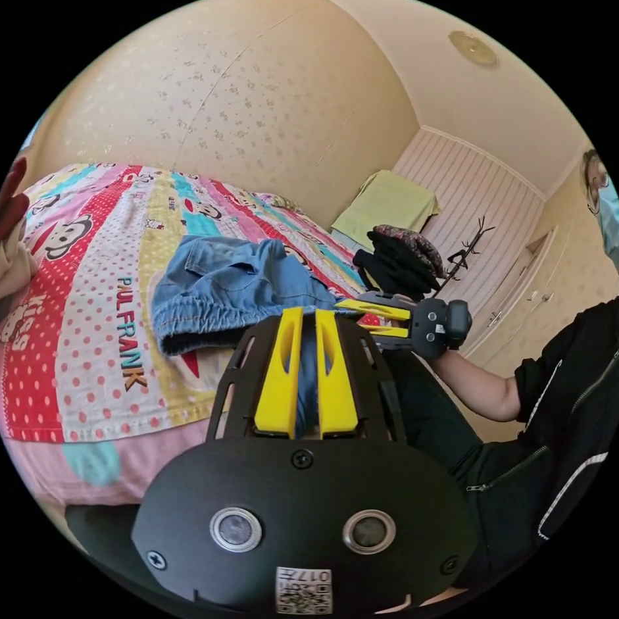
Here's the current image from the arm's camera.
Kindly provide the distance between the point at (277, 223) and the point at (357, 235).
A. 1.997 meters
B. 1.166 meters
A
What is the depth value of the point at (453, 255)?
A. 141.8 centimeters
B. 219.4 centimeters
B
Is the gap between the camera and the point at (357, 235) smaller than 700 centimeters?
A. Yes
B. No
A
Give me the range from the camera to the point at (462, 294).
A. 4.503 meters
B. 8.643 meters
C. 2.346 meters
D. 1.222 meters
C
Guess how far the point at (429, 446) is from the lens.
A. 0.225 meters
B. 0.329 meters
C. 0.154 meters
B
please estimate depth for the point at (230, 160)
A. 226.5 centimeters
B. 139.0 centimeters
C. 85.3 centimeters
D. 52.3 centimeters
B
